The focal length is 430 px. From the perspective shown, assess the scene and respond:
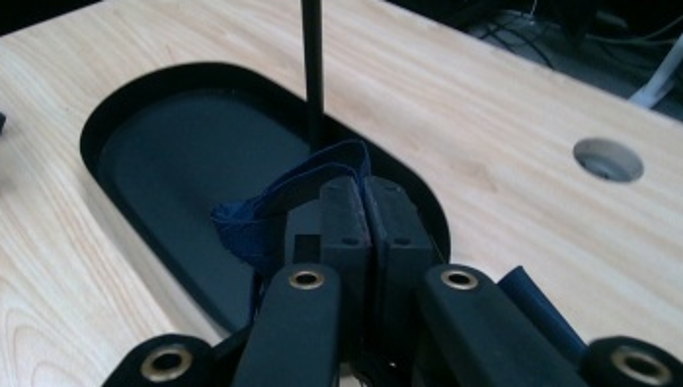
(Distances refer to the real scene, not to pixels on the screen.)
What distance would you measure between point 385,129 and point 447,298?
293mm

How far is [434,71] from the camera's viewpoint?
408 mm

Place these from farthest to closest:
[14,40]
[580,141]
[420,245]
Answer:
[14,40] > [580,141] > [420,245]

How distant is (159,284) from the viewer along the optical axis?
254 millimetres

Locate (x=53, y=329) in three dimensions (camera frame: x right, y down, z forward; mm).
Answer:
(-165, 78, 234)

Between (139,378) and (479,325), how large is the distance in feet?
0.153

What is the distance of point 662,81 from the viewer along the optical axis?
1341mm

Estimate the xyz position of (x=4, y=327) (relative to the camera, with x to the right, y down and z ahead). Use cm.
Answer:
(-19.4, 7.7, 23.4)

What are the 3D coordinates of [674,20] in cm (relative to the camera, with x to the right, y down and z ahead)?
(113.9, -59.3, 150.2)

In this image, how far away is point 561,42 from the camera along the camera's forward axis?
1.636 metres

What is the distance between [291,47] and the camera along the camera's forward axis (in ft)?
1.429

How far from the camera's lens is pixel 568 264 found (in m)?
0.269

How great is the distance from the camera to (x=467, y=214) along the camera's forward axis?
0.294 metres

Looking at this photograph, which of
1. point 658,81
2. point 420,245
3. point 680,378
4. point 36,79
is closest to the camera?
point 680,378

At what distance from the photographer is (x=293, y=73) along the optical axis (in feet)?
1.331

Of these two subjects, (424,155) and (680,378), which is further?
(424,155)

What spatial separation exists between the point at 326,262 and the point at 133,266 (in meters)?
0.225

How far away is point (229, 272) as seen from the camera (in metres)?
0.259

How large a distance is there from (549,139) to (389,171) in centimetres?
14.8

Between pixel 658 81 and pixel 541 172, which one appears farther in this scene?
pixel 658 81

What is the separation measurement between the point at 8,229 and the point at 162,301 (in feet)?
0.435
